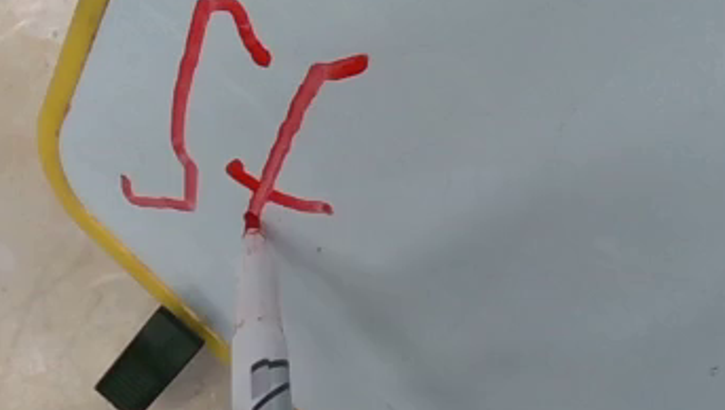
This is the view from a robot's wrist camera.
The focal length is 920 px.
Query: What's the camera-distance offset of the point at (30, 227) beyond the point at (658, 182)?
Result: 9.6 centimetres
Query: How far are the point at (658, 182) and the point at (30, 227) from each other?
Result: 16.3 centimetres
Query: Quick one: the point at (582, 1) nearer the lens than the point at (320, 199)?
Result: Yes
